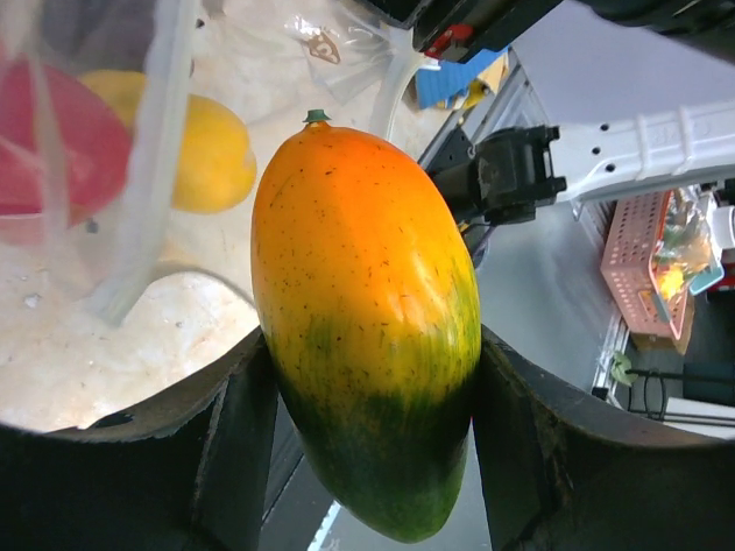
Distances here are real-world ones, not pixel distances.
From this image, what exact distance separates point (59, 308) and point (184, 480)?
0.27 m

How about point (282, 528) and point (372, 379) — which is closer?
point (372, 379)

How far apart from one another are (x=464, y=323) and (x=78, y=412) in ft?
0.94

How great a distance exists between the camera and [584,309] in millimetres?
768

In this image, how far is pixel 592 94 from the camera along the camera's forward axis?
67.3cm

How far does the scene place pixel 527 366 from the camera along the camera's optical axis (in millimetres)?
105

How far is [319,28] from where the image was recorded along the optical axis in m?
0.44

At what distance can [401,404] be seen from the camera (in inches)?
3.95

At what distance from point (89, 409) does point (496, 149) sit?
379mm

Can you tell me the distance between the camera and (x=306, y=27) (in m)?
0.43

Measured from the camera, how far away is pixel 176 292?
1.097 ft

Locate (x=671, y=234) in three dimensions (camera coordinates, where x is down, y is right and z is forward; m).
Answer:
(-0.071, 0.532, 0.781)

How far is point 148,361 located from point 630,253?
0.77 meters

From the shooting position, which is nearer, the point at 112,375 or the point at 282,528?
the point at 112,375

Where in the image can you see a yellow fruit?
(211,154)

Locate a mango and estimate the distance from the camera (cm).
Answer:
(365,333), 9.6 cm

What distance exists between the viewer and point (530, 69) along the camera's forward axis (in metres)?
0.70

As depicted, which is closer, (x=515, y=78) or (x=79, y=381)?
(x=79, y=381)

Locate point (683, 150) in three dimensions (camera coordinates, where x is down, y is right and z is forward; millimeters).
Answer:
(-102, 258, 364)
